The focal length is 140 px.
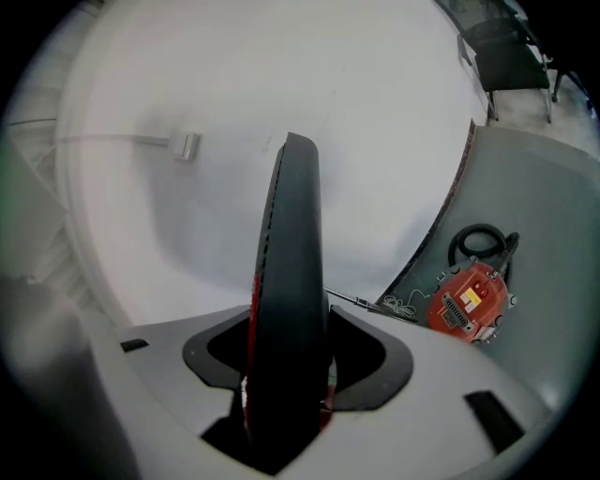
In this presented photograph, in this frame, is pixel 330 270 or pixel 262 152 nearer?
pixel 262 152

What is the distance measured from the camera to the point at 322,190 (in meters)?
0.491

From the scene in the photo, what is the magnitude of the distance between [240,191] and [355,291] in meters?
0.806

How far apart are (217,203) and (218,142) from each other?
20.5cm

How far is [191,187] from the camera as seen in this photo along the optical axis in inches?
15.80

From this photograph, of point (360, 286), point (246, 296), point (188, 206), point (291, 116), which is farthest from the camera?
point (360, 286)

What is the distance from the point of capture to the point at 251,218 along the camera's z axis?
1.628 feet

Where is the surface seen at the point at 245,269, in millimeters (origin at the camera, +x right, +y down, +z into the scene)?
(-238, 131, 595)

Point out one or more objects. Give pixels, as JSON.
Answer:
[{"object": "thin metal wand", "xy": [354, 300]}, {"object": "black floor nozzle", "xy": [290, 272]}]

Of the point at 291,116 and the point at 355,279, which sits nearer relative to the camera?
the point at 291,116

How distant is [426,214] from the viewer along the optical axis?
629mm

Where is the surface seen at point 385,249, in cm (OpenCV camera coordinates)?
(46.5, 5.3, 68.9)

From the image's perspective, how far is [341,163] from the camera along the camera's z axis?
45.3cm

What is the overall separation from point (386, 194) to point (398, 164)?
0.459 feet

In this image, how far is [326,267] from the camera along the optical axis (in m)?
0.669

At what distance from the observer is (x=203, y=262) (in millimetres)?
542

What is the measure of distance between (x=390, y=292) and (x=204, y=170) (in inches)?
49.68

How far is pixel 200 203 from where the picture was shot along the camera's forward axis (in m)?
0.433
